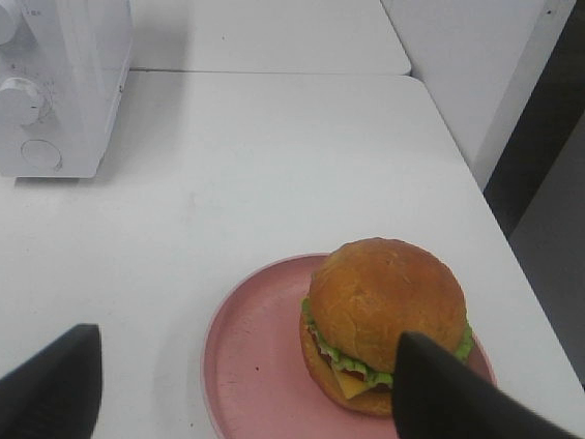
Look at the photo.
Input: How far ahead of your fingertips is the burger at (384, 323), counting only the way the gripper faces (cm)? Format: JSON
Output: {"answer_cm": 16.9}
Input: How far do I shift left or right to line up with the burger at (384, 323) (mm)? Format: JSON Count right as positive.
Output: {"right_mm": 82}
